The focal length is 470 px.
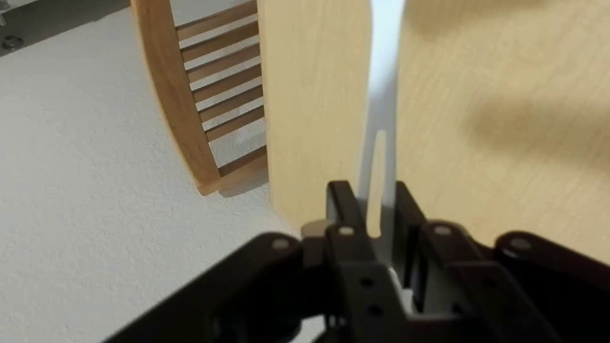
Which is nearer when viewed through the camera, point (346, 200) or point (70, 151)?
point (346, 200)

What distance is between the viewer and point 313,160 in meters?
0.762

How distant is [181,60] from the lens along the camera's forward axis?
82.4 centimetres

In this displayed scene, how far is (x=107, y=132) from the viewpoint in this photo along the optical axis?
3.769ft

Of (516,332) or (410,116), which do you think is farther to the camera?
(410,116)

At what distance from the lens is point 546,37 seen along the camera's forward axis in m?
0.380

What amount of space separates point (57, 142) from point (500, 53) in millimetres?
1048

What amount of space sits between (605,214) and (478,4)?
21.9 centimetres

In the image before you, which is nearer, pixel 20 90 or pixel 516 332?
pixel 516 332

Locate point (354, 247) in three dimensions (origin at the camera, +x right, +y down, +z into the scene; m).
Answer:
(0.013, 0.020, 0.120)

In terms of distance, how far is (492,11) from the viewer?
15.79 inches

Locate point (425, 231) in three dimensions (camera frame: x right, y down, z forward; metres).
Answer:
(0.033, 0.016, 0.129)

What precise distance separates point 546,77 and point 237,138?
77.1 cm

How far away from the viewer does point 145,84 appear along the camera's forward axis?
1.259m

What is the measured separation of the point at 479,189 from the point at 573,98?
0.159 meters

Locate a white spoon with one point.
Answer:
(385, 51)

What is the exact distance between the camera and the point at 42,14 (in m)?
1.421

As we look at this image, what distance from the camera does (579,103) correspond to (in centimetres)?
39.0
